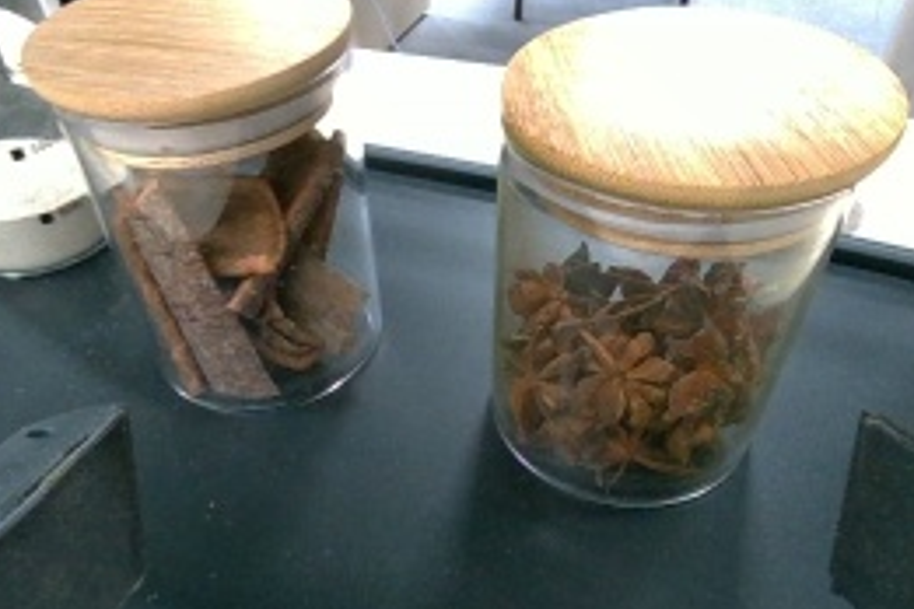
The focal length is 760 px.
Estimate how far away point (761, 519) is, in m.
0.170
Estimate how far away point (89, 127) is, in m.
0.145
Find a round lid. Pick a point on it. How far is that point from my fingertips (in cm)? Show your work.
Where the fingertips would meet: at (472, 427), depth ~ 11.2 cm
Round lid: at (695, 110), depth ~ 12.6 cm
Ahead = object depth - fingertip depth = 12.6 - 11.2 = 1.4 cm
Right of the fingertips ~ 3.8 cm
Down from the fingertips ~ -5.2 cm
Total distance = sqrt(ahead**2 + right**2 + down**2) = sqrt(1.4**2 + 3.8**2 + (-5.2)**2) = 6.6 cm
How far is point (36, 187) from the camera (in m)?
0.224
